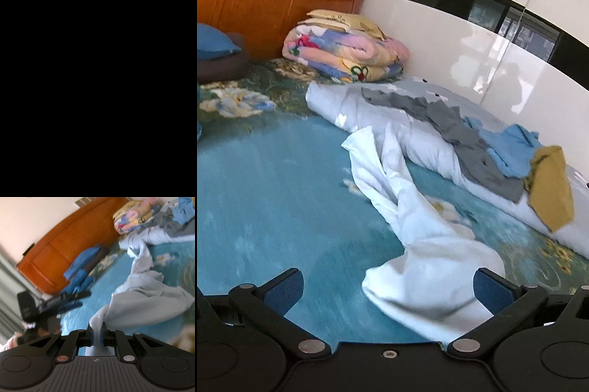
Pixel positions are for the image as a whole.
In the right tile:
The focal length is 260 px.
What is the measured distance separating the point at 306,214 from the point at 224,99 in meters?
0.456

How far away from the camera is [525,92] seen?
5.065 feet

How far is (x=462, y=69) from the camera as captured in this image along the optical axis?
1.621m

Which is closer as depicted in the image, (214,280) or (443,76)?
(214,280)

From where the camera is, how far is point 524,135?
61.5 centimetres

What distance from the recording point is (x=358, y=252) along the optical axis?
309 millimetres

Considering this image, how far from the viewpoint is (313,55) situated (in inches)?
38.23

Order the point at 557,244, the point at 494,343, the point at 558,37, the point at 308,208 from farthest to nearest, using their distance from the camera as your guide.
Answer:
the point at 558,37 → the point at 557,244 → the point at 308,208 → the point at 494,343

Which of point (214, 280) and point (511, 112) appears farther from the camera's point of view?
point (511, 112)

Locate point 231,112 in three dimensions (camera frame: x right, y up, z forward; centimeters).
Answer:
(-35.7, 18.8, 48.6)

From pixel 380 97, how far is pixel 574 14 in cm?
168.9

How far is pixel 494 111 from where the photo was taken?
5.484 ft

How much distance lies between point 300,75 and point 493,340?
102.3cm

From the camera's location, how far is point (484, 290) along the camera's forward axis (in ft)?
0.398

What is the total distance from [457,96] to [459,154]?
977mm

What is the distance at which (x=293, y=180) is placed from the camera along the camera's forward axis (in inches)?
14.97

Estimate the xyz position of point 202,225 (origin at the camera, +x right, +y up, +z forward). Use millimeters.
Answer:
(-217, -32, 242)
